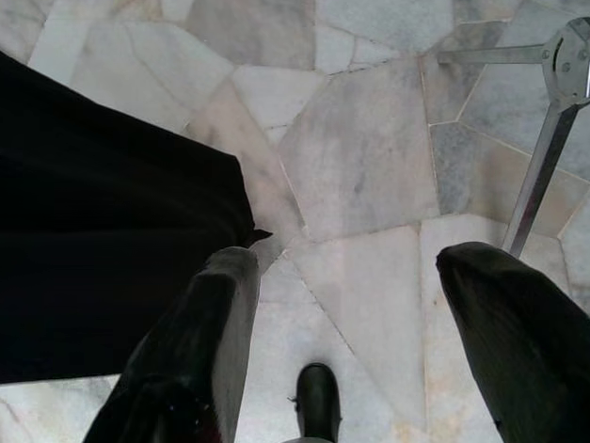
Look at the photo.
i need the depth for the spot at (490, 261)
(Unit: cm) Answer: Approximately 8.0 centimeters.
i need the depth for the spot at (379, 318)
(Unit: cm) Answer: Approximately 65.9 centimeters.
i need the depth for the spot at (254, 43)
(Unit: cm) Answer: Approximately 74.5 centimeters.
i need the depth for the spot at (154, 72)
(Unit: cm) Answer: Approximately 75.7 centimeters.
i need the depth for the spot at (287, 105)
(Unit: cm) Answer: Approximately 72.4 centimeters.
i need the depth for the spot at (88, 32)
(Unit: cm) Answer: Approximately 78.6 centimeters.
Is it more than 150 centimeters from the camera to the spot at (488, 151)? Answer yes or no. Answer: No.
